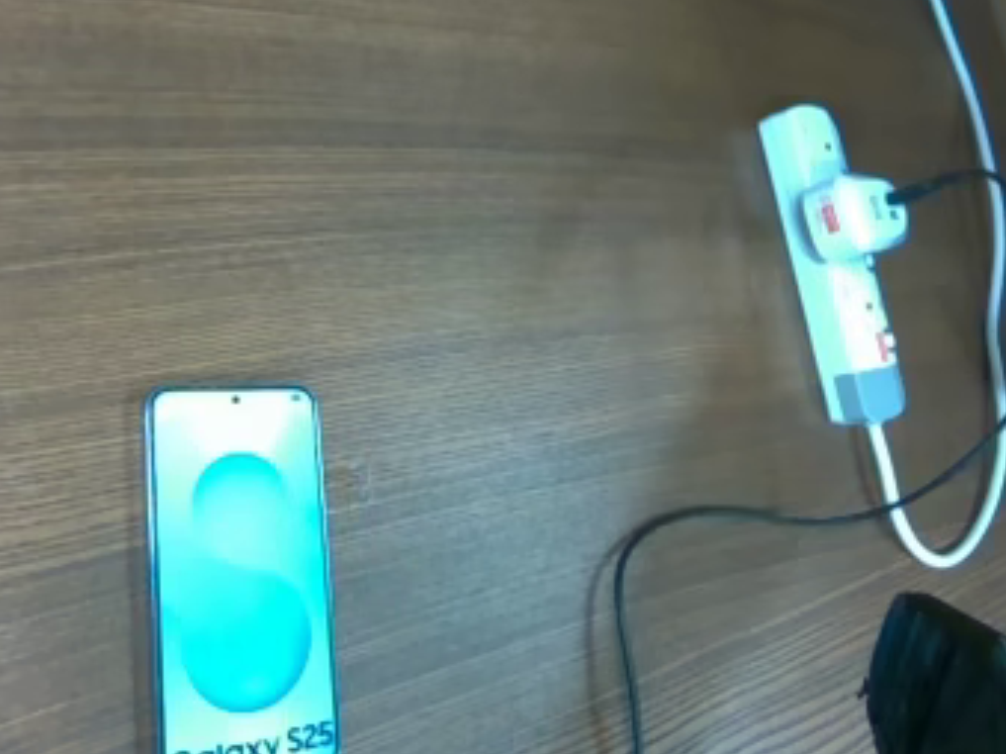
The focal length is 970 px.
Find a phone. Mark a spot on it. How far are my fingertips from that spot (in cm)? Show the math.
Where the fingertips would meet: pixel (410, 639), depth ≈ 9.5 cm
Phone: pixel (235, 479), depth ≈ 36.8 cm
Ahead = object depth − fingertip depth = 36.8 − 9.5 = 27.3 cm
Right of the fingertips ≈ -6.9 cm
Down from the fingertips ≈ 3.5 cm
Total distance = √(ahead² + right² + down²) = √(27.3² + (-6.9)² + 3.5²) = 28.4 cm
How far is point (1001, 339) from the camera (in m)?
0.74
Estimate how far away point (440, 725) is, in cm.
40.0
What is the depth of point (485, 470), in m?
0.44
